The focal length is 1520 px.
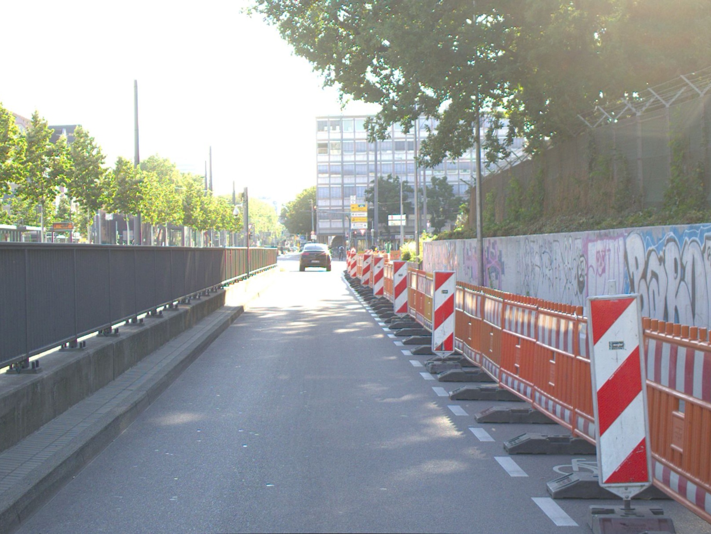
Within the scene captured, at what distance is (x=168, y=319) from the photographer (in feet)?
70.5

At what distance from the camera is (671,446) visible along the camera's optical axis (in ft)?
29.3

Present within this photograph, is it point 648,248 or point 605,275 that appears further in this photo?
point 605,275

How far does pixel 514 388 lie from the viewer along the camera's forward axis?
15927 mm

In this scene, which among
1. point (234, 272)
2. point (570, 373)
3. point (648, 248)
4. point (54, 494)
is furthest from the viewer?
point (234, 272)

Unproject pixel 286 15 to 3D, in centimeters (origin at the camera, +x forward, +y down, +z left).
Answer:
(4743, -777, 215)

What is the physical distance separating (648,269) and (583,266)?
5669mm

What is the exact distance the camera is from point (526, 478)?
35.0ft

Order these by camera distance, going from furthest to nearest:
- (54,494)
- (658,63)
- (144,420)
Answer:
(658,63)
(144,420)
(54,494)

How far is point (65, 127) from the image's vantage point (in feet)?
166

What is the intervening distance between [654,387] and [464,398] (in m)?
7.65

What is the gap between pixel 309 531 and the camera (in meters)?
8.54

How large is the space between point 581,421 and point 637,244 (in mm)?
10804

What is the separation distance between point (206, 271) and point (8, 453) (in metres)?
18.9

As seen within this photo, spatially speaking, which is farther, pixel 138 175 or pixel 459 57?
pixel 138 175

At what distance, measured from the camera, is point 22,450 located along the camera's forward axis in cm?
1024

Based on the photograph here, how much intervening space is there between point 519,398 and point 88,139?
46.6m

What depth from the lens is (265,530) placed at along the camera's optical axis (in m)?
8.56

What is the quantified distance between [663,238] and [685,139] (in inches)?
242

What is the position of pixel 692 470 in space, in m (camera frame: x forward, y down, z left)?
(8.48, 1.12, -1.87)

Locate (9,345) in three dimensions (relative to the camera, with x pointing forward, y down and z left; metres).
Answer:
(10.80, 0.56, 2.47)

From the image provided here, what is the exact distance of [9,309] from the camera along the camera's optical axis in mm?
10894

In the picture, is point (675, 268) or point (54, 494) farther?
point (675, 268)
